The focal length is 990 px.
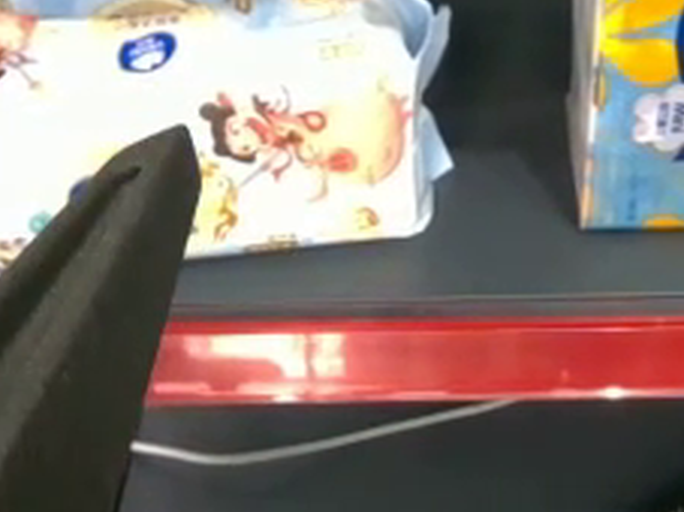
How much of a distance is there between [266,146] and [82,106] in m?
0.072

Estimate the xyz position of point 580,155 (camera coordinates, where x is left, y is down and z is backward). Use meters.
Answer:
(-0.108, -0.045, -0.440)

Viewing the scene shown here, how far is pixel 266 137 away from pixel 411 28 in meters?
0.079

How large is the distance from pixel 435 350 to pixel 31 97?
0.196m

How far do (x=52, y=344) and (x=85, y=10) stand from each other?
16.35 inches

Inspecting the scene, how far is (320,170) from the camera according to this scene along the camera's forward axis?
0.429 metres

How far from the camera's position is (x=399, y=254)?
0.466 metres

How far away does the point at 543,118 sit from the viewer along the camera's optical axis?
51.3 centimetres

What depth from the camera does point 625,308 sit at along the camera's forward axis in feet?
1.416

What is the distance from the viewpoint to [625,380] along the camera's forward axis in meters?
0.438

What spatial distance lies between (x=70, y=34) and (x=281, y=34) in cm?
8.6

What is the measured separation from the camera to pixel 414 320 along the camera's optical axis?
446 millimetres

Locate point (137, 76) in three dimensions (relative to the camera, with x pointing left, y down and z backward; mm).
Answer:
(79, -72, -409)

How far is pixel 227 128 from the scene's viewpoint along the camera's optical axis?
0.412m

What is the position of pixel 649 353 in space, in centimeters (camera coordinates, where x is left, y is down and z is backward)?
(-13.7, 4.4, -43.2)

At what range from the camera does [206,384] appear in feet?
1.534

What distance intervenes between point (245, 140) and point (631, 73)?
15.8 centimetres

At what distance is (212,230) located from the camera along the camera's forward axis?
0.453 m
